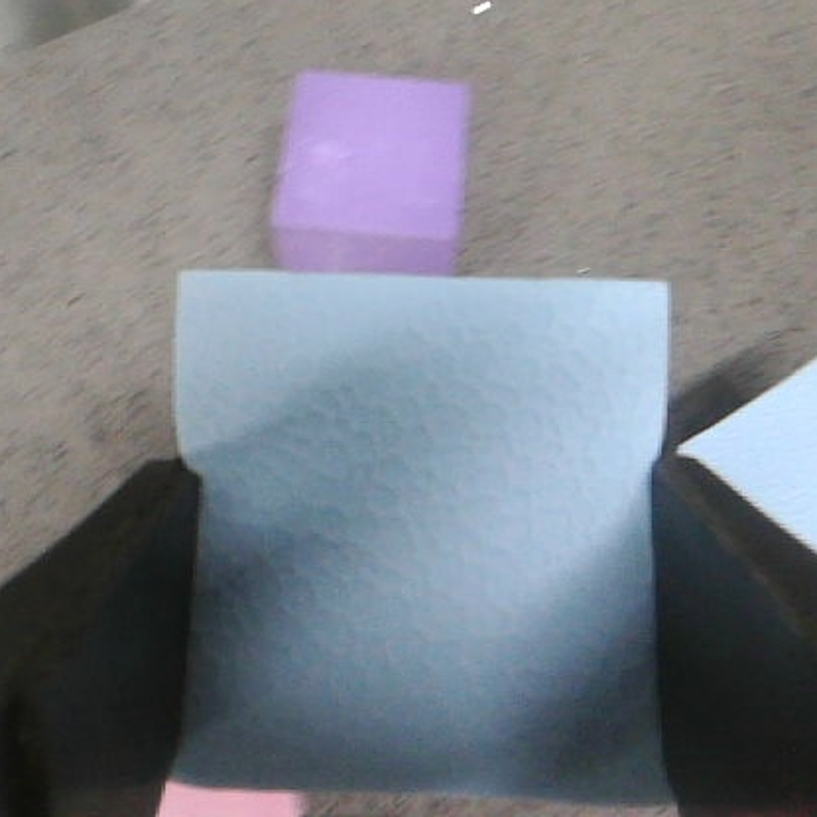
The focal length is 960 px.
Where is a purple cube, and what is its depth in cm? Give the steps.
Pixel: (371, 188)
Edges: (281, 169), (464, 182)
Size in pixels = √((464 - 281)² + (182 - 169)²) = 183 px
True size ≈ 5.9 cm
Depth = focal length × true size / size in pixels = 960 × 5.9 / 183 = 31.0 cm
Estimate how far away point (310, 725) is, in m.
0.108
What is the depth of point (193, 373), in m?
0.113
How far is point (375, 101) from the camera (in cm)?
32.3
